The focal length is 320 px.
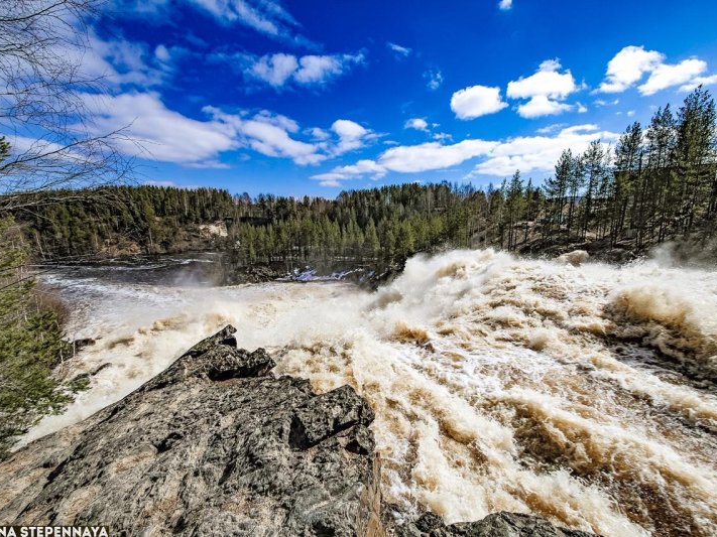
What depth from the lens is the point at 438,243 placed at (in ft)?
200

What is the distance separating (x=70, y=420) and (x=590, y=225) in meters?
57.0

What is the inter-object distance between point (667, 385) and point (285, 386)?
9.74 m

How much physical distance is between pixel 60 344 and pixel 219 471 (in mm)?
12716

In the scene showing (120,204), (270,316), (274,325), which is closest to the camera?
(120,204)

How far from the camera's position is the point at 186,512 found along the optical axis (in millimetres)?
4160

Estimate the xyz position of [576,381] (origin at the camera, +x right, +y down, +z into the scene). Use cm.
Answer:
(615, 318, 855)

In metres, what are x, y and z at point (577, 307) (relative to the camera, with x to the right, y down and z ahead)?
(8.60, 1.55, 11.90)

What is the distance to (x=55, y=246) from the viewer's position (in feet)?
12.6

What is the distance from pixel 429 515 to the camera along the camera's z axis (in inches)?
189

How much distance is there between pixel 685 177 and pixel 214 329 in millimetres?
46132

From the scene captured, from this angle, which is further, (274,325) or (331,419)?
(274,325)

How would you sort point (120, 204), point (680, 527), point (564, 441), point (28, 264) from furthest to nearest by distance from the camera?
point (564, 441) → point (680, 527) → point (120, 204) → point (28, 264)

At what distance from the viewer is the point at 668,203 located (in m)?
31.5

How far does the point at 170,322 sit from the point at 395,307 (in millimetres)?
17044

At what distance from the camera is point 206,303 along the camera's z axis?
32.5m

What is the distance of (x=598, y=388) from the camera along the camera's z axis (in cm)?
820

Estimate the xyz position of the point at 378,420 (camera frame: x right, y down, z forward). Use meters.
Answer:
(0.55, 3.87, 8.00)

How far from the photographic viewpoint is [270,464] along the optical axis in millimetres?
4647

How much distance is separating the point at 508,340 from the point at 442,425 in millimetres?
5086

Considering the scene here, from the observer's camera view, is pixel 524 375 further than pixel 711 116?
No

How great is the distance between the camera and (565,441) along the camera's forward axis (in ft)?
21.7

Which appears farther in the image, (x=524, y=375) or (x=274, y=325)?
(x=274, y=325)
